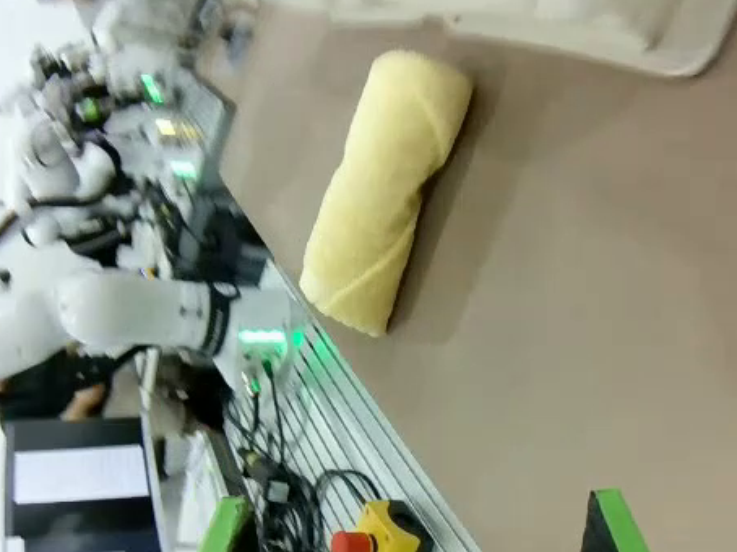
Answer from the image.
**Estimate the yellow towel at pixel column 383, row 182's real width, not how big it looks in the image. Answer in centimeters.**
7.2 centimeters.

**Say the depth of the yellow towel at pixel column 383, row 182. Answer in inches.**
16.4 inches.

